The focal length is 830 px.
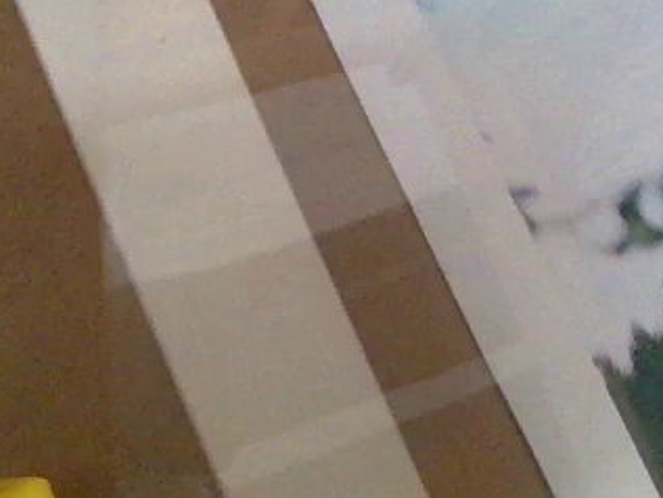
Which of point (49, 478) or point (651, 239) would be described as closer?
point (49, 478)

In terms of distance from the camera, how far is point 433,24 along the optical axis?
0.428 ft

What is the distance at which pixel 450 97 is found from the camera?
0.129 meters

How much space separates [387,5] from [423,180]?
1.13 inches

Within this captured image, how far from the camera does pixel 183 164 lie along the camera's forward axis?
4.60 inches

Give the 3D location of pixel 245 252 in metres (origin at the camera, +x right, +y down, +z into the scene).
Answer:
(-0.012, 0.000, 0.117)

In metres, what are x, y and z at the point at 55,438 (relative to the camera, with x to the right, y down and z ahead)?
(-0.035, 0.024, 0.107)

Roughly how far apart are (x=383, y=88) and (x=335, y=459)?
2.17 inches

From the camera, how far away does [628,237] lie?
0.434ft

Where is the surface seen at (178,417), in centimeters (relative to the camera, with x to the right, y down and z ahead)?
(-2.0, 2.2, 11.1)

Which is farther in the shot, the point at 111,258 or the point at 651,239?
the point at 651,239

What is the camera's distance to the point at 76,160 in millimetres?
113

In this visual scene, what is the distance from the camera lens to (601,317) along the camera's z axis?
0.129 m

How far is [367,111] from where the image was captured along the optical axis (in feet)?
0.410

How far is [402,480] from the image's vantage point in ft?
0.382

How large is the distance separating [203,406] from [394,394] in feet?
0.087

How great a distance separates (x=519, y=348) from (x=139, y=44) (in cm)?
7.1

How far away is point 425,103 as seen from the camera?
5.03 inches

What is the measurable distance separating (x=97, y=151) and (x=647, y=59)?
0.092 m

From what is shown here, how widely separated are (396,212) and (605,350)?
4.0cm
